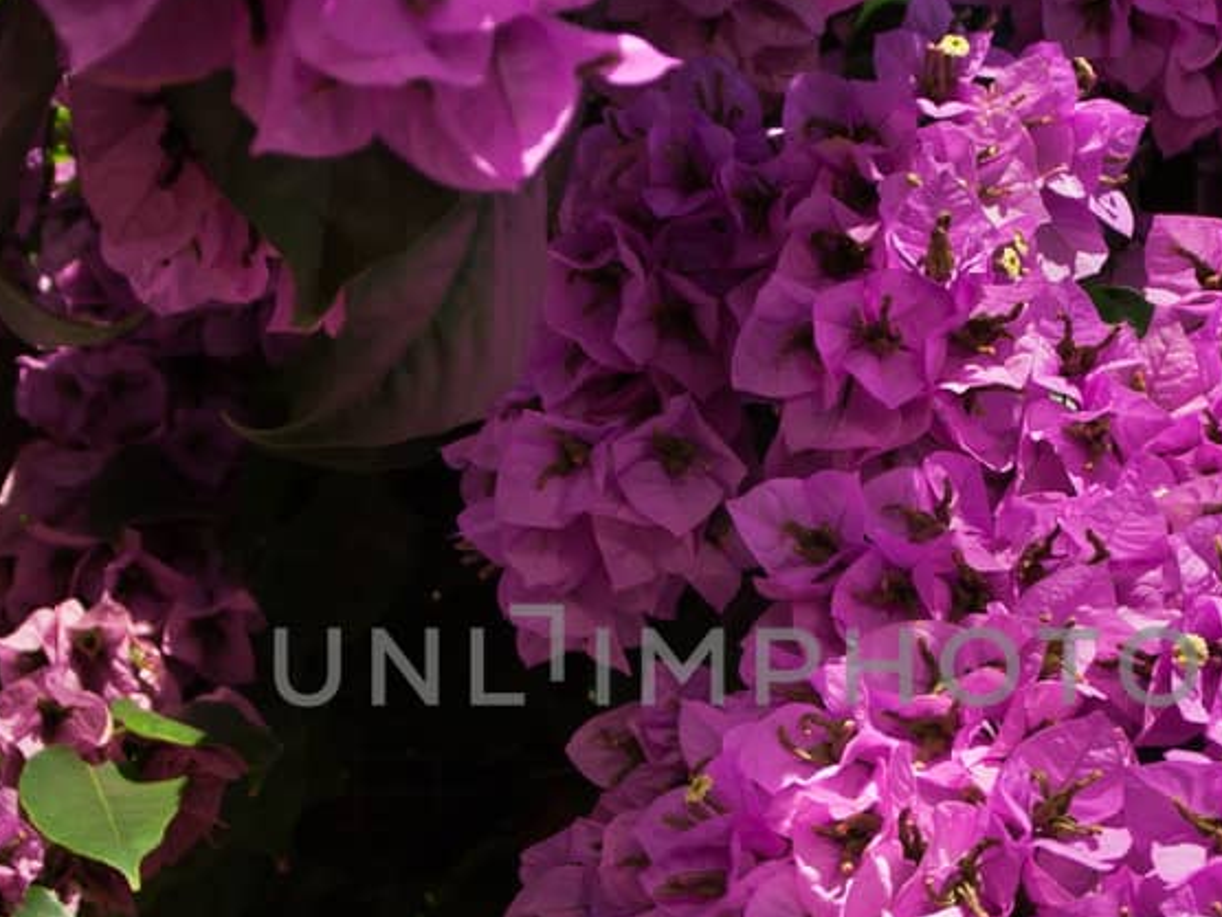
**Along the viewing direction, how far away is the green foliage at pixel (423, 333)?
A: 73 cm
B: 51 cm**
A

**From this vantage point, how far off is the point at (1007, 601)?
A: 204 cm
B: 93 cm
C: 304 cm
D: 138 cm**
B

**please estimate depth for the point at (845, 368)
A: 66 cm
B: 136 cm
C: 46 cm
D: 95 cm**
D

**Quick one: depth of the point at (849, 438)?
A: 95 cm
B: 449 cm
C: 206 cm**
A

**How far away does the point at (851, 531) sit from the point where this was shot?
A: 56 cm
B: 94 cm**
B

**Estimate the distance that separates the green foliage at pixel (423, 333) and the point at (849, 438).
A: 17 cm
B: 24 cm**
B

